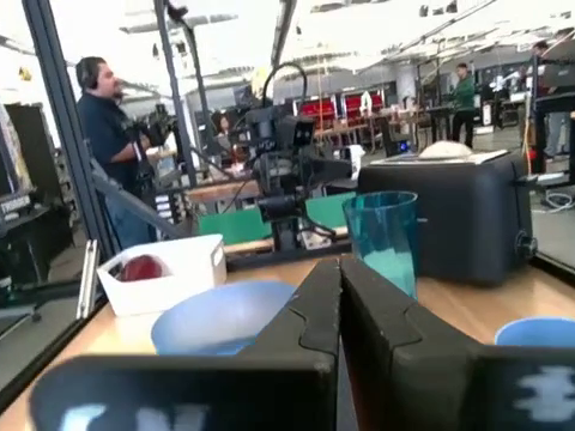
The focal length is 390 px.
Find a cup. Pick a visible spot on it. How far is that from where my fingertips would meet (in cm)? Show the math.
Where the fingertips would meet: at (329, 278), depth ~ 10.9 cm
Cup: at (380, 213), depth ~ 43.8 cm
Ahead = object depth - fingertip depth = 43.8 - 10.9 = 32.9 cm
Right of the fingertips ~ 8.9 cm
Down from the fingertips ~ -1.7 cm
Distance = sqrt(ahead**2 + right**2 + down**2) = sqrt(32.9**2 + 8.9**2 + (-1.7)**2) = 34.1 cm
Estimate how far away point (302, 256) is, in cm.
76.9
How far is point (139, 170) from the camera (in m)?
2.293
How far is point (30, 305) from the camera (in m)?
0.787
